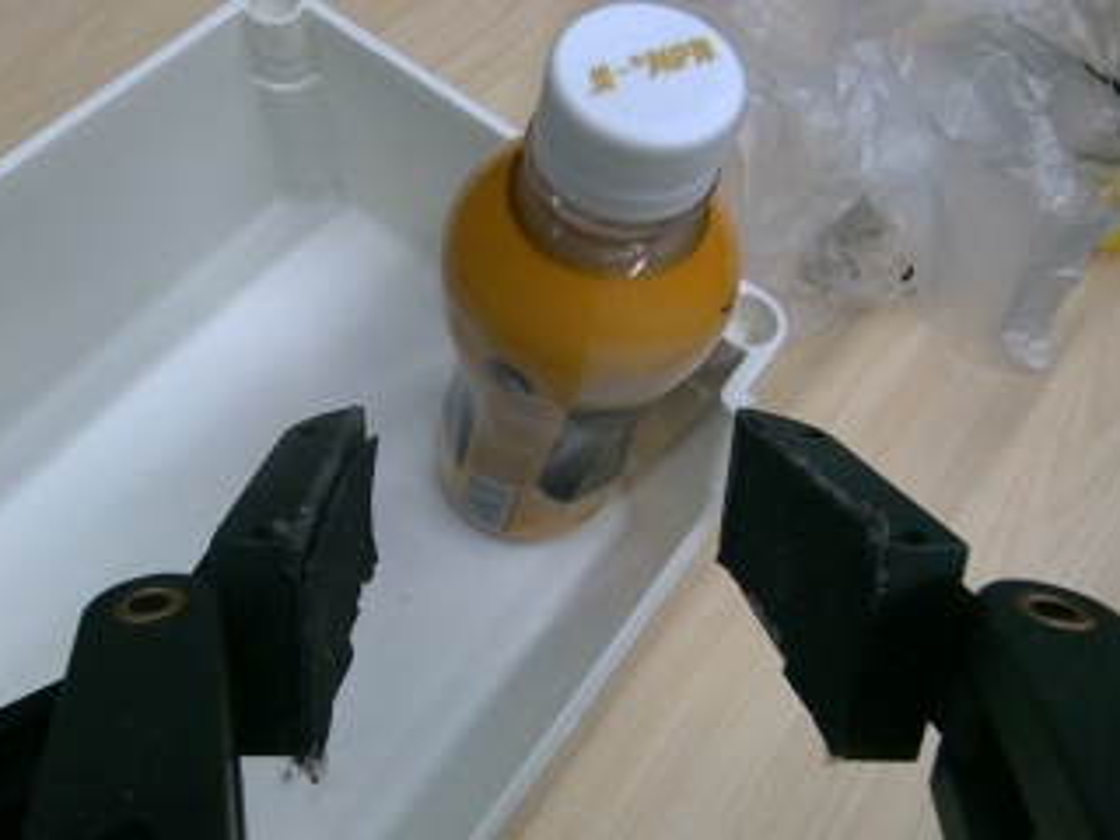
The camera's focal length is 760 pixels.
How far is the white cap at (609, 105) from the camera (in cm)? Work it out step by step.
True size ≈ 2.7 cm
Edges: (542, 86), (728, 138)
Size in the image = √((728 − 542)² + (138 − 86)²) = 193 px
Distance from the camera = focal length × true size / size in the image = 760 × 2.7 / 193 = 10.6 cm
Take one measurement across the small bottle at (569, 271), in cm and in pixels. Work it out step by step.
True size ≈ 5.4 cm
Edges: (444, 267), (735, 278)
Size in the image = √((735 − 444)² + (278 − 267)²) = 291 px
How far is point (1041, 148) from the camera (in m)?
0.229
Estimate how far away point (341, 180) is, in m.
0.289
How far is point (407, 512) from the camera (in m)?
0.253
